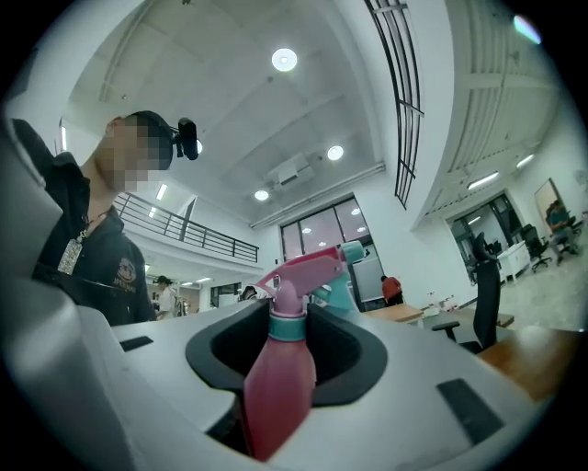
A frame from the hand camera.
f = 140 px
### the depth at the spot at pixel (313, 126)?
3.27 m or so.

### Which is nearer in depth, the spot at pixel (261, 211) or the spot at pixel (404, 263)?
The spot at pixel (404, 263) is in front.

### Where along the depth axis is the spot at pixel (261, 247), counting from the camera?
Its depth is about 5.80 m.

